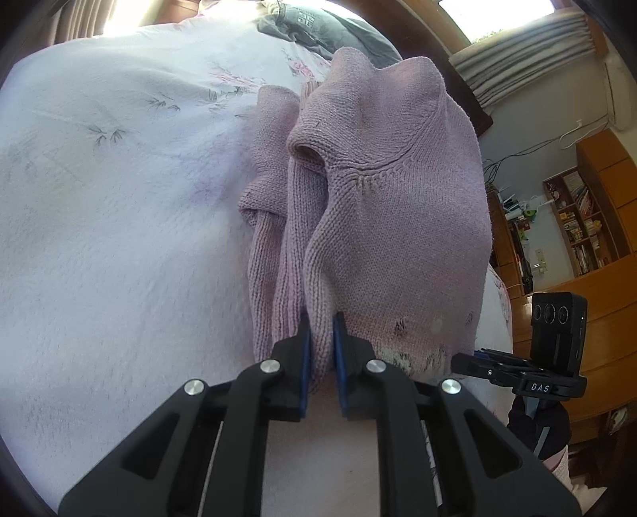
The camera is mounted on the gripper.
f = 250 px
bedspread (x, y): (119, 222)
pixel of the sweater: (382, 222)
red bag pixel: No red bag visible
